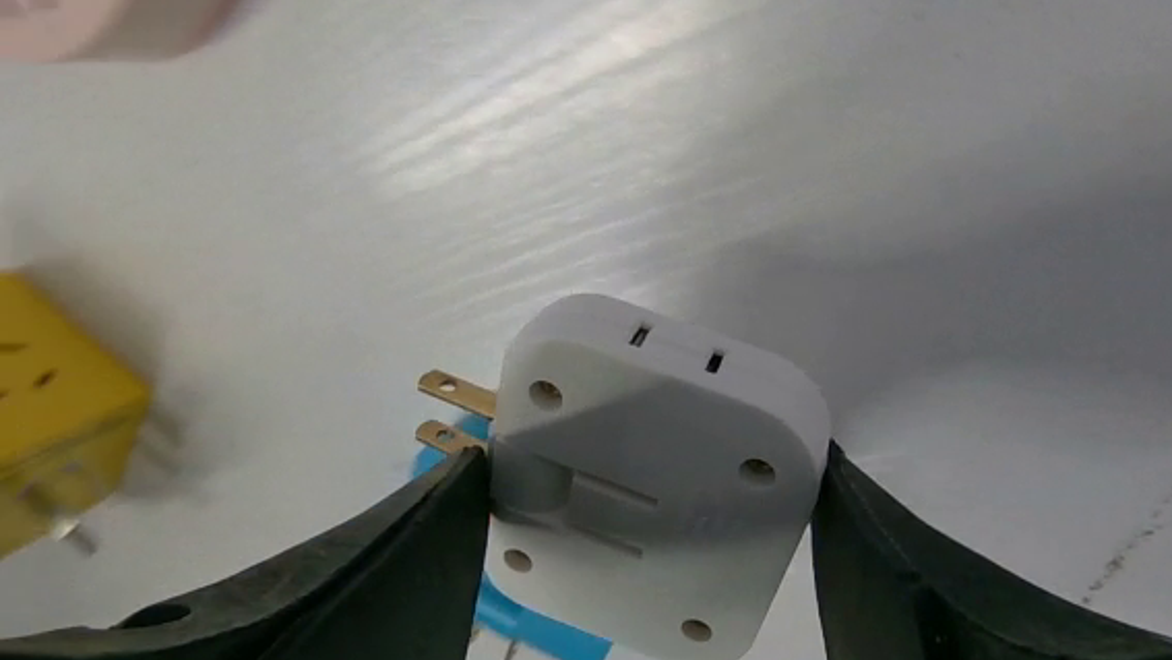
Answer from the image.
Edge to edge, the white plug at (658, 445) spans 5.3 cm.
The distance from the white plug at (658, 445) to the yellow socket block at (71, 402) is 19.6 cm.
